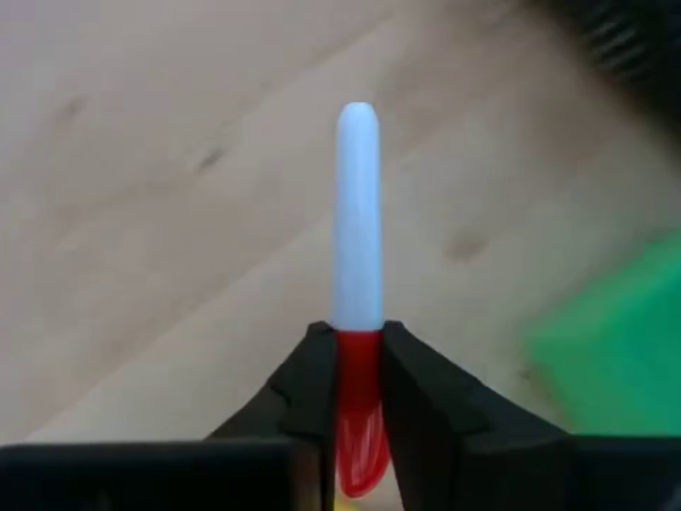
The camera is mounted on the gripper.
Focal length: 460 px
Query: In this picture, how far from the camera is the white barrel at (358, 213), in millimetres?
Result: 117 millimetres
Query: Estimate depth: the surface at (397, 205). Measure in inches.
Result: 7.0 inches
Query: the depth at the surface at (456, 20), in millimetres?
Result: 193 millimetres
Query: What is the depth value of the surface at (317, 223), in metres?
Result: 0.170 metres
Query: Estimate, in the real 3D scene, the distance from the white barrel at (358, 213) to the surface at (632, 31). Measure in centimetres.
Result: 13.7 centimetres
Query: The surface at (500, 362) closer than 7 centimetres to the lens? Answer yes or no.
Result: No
